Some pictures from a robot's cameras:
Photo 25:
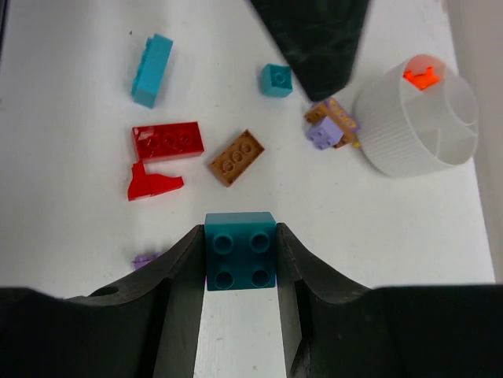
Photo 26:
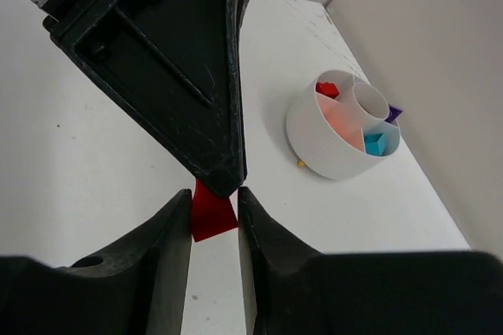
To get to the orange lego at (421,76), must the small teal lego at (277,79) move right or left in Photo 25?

right

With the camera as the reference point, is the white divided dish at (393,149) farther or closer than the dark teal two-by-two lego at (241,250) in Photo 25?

farther

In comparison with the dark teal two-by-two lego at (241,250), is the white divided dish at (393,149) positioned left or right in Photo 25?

right

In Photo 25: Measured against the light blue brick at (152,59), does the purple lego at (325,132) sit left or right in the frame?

right

